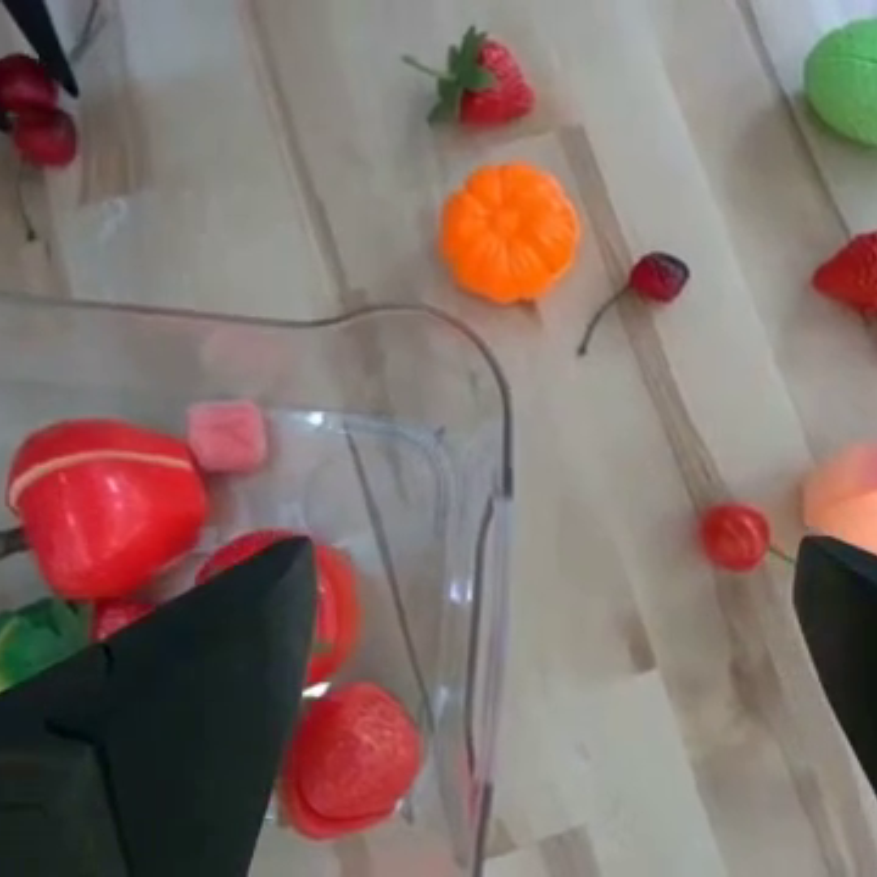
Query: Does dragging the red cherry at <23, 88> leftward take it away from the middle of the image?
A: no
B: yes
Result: B: yes
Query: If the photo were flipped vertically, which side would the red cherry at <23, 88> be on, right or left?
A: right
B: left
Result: B: left
